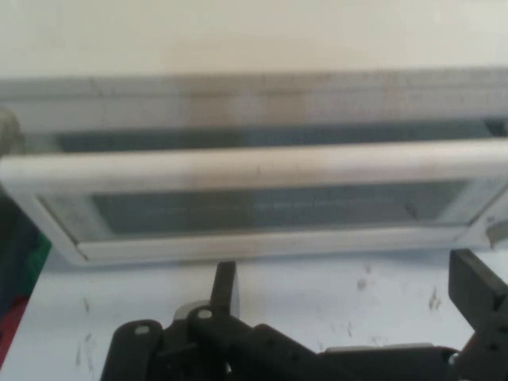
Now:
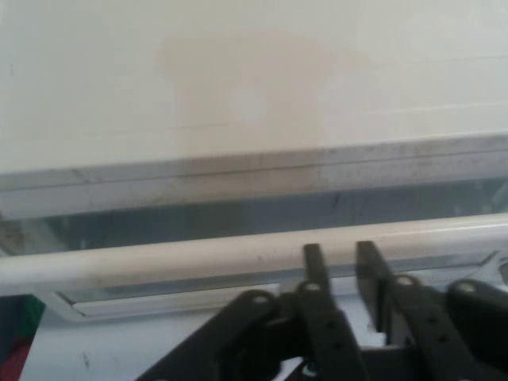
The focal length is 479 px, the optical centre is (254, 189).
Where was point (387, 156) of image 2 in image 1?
[380, 85]
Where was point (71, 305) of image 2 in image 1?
[76, 244]
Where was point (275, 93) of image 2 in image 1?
[278, 23]
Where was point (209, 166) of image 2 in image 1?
[214, 85]
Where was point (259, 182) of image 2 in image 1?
[260, 107]
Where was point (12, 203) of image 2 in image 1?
[30, 115]
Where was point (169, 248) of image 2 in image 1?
[174, 157]
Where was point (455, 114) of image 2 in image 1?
[445, 48]
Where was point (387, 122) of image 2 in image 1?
[382, 52]
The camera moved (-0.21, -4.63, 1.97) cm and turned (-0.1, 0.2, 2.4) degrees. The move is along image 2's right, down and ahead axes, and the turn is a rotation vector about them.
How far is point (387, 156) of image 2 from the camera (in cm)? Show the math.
Same point in image 1: (380, 85)
Lens distortion: small
With the camera's turn undone = (380, 85) rotated by (0.1, -0.2, -2.4) degrees = (374, 79)
Disparity in y = 79 - 156 = -77 px
Pixels from centre = 79 - 189 = -110 px
Depth = (focal length * move down - pixels from centre * move ahead) / disparity = (479 * (-4.63) - (-110) * 1.97) / (-77) = (-2217.77 - (-216.7)) / (-77) = -2001.07 / (-77) = 26.0 cm
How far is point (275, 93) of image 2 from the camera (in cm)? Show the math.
Same point in image 1: (278, 23)
Lens distortion: small
With the camera's turn undone = (278, 23) rotated by (0.1, -0.2, -2.4) degrees = (269, 21)
Disparity in y = 21 - 93 = -72 px
Pixels from centre = 21 - 189 = -168 px
Depth = (focal length * move down - pixels from centre * move ahead) / disparity = (479 * (-4.63) - (-168) * 1.97) / (-72) = (-2217.77 - (-330.96)) / (-72) = -1886.81 / (-72) = 26.2 cm
